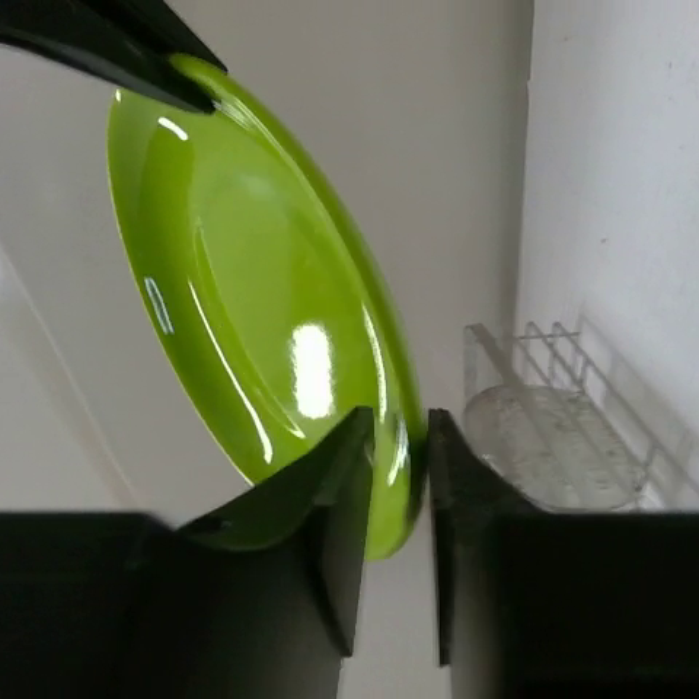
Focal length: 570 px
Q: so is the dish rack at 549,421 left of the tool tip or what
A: Nope.
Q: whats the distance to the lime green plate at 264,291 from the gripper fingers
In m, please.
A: 0.074 m.
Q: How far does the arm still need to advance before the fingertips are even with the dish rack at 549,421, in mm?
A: 169 mm.
